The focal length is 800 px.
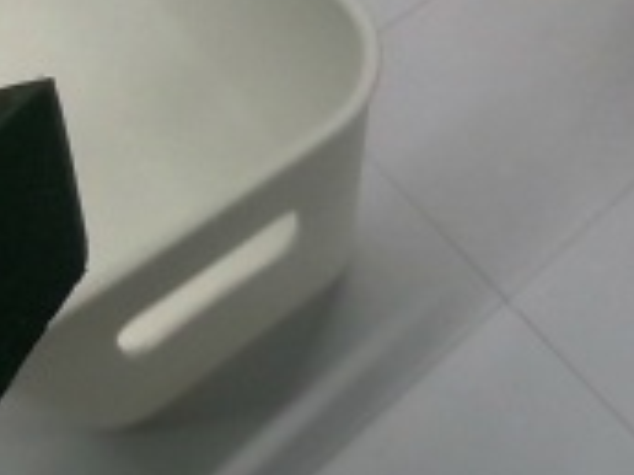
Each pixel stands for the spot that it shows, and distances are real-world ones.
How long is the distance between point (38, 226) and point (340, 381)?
0.141 metres

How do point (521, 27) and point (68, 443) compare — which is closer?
point (68, 443)

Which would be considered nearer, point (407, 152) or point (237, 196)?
point (237, 196)

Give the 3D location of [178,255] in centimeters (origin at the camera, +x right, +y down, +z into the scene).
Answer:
(-2.2, 0.3, 13.7)

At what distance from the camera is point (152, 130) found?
9.76 inches

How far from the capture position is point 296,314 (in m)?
0.224

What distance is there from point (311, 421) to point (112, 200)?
0.282ft

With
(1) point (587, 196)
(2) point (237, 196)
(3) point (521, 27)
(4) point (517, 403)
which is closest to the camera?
(2) point (237, 196)

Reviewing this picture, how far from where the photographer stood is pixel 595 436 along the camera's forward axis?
0.673 feet

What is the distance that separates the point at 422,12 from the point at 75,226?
19.3cm

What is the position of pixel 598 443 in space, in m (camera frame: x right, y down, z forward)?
(0.073, 0.054, 0.204)

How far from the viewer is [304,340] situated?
0.723 ft

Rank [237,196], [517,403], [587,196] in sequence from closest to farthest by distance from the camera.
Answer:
1. [237,196]
2. [517,403]
3. [587,196]

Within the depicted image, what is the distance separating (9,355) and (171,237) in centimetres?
5.2

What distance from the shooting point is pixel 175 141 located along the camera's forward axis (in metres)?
0.246

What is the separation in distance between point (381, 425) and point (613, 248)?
0.273ft

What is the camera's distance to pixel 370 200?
23.4cm

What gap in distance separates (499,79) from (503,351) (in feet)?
0.290

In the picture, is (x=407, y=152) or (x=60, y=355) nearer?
(x=60, y=355)

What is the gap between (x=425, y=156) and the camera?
9.42 inches

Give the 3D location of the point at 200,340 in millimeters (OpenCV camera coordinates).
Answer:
(-25, 23, 187)

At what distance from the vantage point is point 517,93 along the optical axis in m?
0.245

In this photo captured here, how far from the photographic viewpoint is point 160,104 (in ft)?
0.823
